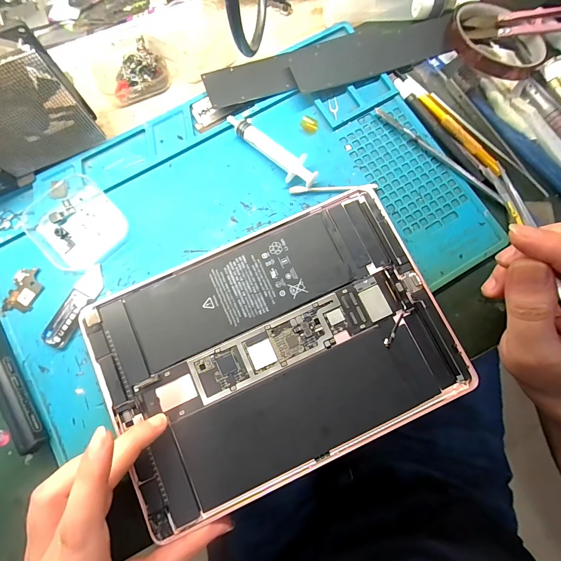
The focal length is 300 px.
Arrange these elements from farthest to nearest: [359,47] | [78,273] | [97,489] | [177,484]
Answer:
[359,47], [78,273], [177,484], [97,489]

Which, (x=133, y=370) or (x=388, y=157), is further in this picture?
(x=388, y=157)

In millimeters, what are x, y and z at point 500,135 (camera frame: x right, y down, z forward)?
(188, -124, 259)

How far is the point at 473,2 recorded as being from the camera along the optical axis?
0.907ft

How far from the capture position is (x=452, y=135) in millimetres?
261

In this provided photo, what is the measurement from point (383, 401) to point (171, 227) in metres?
0.214

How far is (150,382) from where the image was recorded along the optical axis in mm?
226

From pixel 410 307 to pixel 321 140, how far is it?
159 mm

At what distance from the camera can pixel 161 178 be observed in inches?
10.20

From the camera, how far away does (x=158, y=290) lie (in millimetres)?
236

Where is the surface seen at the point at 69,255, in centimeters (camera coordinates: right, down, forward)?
(-16.9, -2.0, 24.4)

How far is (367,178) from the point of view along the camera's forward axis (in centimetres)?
25.7

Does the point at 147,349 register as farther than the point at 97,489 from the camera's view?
Yes

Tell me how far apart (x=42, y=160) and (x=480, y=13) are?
1.345ft

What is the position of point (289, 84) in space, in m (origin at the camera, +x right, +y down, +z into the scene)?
(0.007, -0.170, 0.263)

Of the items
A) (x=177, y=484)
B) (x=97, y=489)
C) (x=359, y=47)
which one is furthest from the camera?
(x=359, y=47)

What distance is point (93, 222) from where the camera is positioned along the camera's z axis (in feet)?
0.816

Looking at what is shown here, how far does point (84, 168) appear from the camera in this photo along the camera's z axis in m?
0.257

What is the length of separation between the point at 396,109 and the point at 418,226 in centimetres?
10.9

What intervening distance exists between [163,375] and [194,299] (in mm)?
60

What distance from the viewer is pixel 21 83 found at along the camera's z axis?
19.6 centimetres

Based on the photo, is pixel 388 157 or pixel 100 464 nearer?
pixel 100 464

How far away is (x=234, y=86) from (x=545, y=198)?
0.897ft
